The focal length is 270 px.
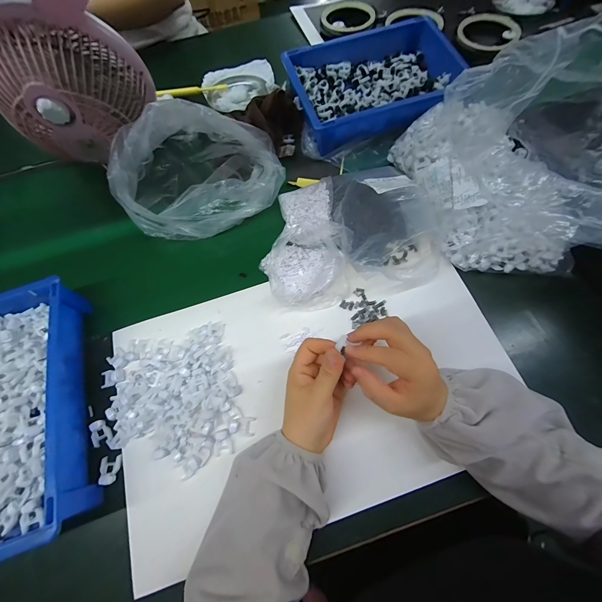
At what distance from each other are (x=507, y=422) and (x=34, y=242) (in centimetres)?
87.9

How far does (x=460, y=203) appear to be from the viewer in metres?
0.368

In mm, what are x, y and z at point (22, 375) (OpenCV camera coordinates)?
(-352, 94, 345)

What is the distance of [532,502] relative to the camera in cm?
26.9

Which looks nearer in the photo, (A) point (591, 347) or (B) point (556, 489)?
(B) point (556, 489)

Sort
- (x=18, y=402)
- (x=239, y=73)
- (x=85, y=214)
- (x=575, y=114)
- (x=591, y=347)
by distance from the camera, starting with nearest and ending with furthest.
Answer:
(x=18, y=402), (x=591, y=347), (x=575, y=114), (x=239, y=73), (x=85, y=214)

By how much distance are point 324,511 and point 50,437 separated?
0.296 m

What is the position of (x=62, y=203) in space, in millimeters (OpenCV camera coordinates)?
(-562, -229, 644)

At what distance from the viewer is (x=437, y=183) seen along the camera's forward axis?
1.258 ft

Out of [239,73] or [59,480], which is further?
[239,73]

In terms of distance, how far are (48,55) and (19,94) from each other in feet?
0.204

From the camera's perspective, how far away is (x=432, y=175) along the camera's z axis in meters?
0.385

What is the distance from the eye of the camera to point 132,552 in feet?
0.999

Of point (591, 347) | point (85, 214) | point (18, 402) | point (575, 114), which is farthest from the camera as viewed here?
point (85, 214)

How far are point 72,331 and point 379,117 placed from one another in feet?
1.972

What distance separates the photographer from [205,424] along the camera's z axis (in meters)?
0.336

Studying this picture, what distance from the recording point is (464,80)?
14.00 inches

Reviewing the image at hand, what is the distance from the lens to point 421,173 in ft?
1.314

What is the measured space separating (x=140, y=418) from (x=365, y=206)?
1.380 ft

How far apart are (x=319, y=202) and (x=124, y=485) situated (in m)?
0.455

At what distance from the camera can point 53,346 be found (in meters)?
0.337

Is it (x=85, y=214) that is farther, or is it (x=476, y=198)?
(x=85, y=214)

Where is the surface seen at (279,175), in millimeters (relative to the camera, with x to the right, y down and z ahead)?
(-35, -202, 440)
